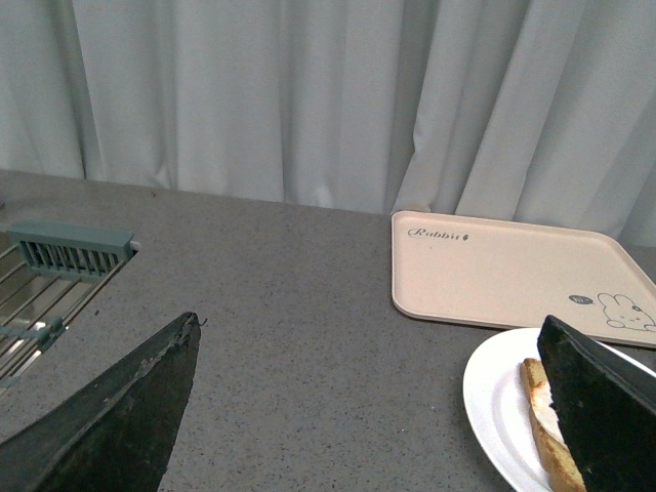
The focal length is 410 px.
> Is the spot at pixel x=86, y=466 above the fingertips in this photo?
No.
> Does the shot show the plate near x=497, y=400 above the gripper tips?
No.
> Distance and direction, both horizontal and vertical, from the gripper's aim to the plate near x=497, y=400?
Approximately 15.5 cm to the right and 25.6 cm down.
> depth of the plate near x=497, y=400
Maybe 39.6 cm.
